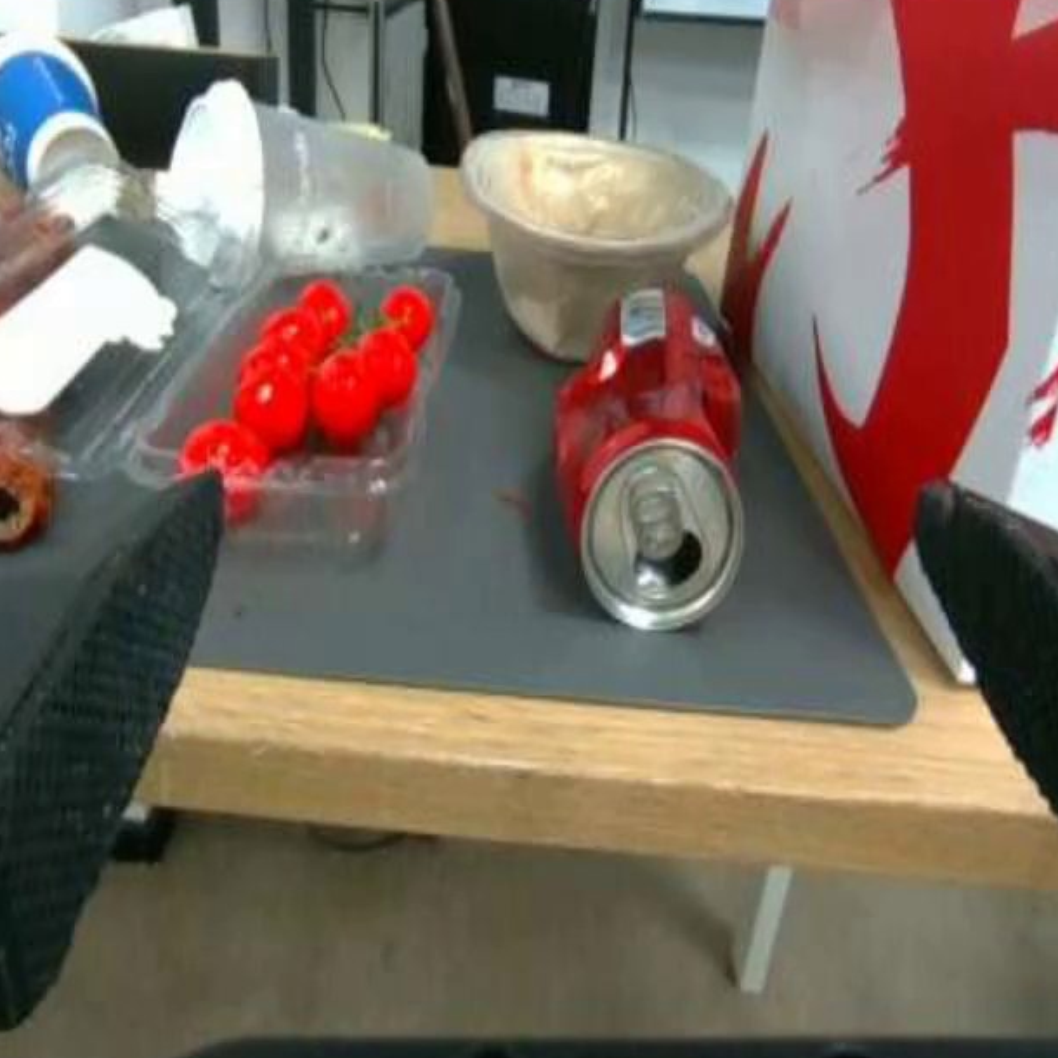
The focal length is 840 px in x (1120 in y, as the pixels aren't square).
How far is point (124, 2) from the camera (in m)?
0.920
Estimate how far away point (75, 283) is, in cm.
38.2
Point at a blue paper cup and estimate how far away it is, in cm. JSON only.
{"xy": [32, 97], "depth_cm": 57.6}
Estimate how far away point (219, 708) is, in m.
0.248
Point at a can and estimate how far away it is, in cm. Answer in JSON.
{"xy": [649, 413], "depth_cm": 27.5}
